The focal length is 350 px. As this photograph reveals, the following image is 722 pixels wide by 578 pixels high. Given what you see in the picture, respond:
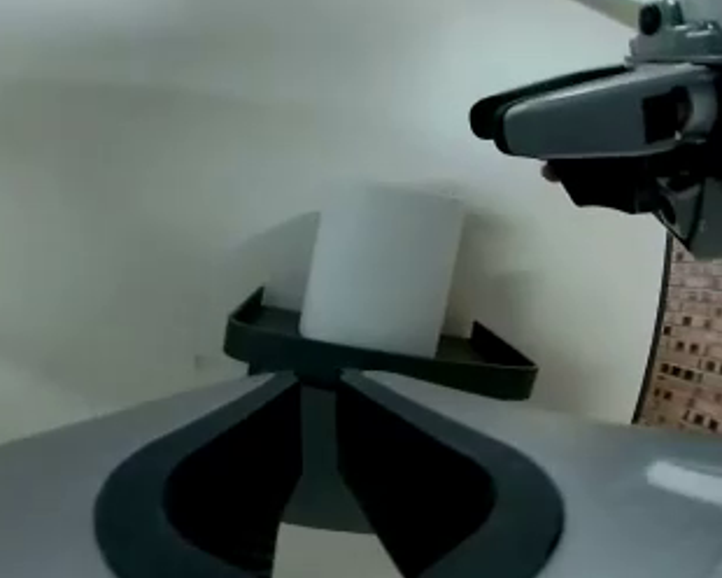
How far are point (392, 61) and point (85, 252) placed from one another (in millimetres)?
325

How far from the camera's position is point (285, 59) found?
0.836 feet

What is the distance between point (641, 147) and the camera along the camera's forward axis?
114 millimetres

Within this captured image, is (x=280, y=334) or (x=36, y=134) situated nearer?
(x=280, y=334)

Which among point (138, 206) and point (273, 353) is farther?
point (138, 206)

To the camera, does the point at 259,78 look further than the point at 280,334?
Yes

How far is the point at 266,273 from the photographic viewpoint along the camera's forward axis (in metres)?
0.272

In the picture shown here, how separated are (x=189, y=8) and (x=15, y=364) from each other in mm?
396

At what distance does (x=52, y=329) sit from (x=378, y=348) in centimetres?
29.8

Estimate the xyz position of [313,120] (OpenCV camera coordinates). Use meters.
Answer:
(-0.038, -0.138, 0.263)

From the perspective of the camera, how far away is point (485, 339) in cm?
26.7

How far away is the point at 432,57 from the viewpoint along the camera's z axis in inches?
10.55

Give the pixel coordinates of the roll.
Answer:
[383, 269]

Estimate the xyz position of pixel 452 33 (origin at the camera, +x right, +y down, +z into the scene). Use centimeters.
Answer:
(9.2, -23.1, 26.7)

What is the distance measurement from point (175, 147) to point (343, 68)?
0.531 ft

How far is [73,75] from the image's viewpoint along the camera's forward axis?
0.232 m

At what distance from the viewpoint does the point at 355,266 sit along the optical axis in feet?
0.631

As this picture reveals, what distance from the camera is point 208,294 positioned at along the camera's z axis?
0.270 m
